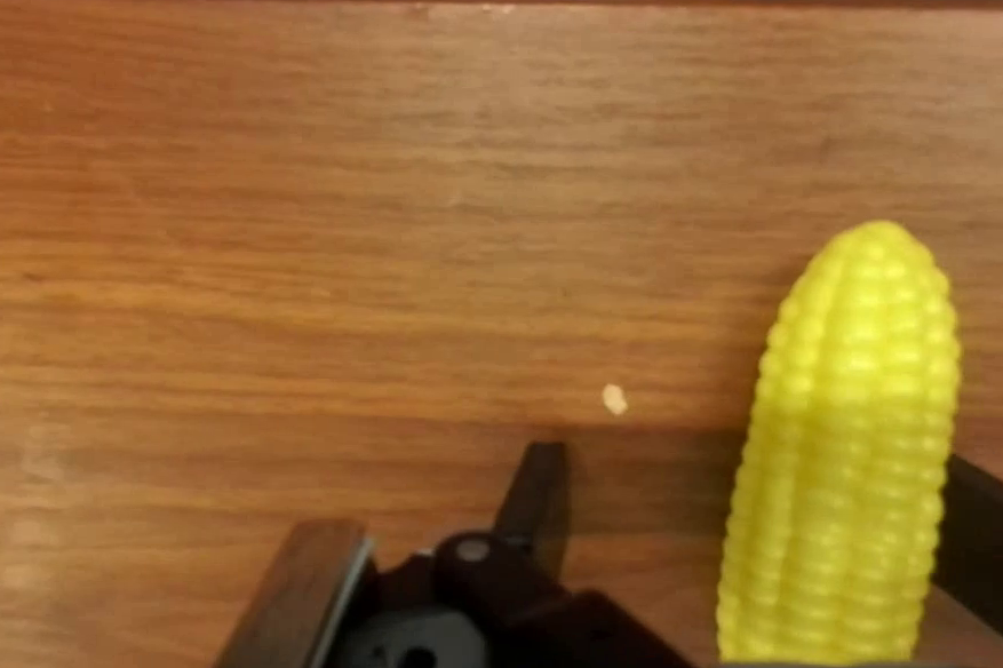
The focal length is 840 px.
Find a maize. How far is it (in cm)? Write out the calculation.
Location: (842, 474)
Edges: (748, 433), (946, 459)
Size in pixels = √((946 − 748)² + (459 − 433)²) = 200 px
Physical size ≈ 3.4 cm
Depth = focal length × physical size / size in pixels = 840 × 3.4 / 200 = 14.3 cm
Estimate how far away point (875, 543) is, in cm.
14.2
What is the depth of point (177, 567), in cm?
17.6
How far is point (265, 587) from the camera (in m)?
0.110
